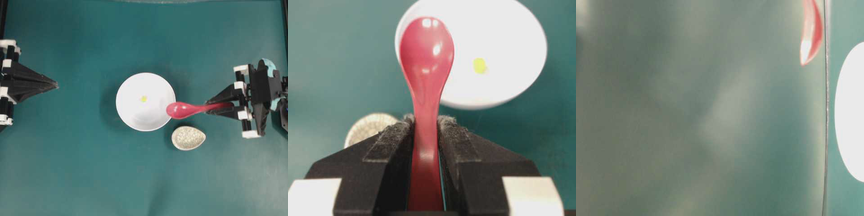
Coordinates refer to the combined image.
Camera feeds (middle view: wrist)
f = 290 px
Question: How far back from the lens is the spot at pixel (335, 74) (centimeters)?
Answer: Its depth is about 36.9cm.

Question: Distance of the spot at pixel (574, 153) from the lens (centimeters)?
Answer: The depth is 31.7cm.

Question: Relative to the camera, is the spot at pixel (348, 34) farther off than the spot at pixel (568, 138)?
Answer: yes

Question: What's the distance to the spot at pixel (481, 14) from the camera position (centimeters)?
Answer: The camera is 37.2cm from the spot at pixel (481, 14).

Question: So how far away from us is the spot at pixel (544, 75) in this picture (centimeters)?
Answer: It's about 37.1cm away.

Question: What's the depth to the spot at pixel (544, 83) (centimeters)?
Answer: Somewhere near 36.5cm.

